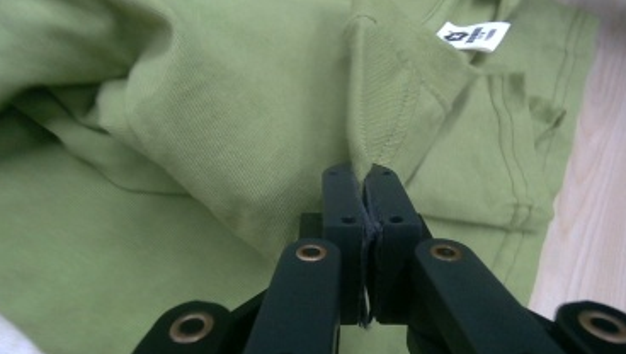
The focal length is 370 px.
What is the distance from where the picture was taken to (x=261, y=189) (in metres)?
0.099

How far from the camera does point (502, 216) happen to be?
177 millimetres

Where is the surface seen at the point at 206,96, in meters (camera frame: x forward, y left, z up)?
(0.097, 0.028, 0.021)

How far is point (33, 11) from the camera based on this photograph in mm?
91

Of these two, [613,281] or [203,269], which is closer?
[203,269]

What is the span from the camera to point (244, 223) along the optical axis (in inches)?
4.04

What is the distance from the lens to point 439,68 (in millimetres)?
160

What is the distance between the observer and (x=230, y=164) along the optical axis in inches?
3.83

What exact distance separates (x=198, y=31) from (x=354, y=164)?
0.058 metres

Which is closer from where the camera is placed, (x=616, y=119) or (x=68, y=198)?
(x=68, y=198)

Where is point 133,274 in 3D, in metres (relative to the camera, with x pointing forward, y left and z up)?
(0.122, 0.059, -0.032)

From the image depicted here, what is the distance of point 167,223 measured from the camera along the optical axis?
131mm

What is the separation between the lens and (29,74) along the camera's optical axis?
0.315 feet

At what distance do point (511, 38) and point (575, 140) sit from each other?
84 mm

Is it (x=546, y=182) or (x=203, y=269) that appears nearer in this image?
(x=203, y=269)

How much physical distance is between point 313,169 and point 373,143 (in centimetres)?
2.6

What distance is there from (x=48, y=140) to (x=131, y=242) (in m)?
0.042
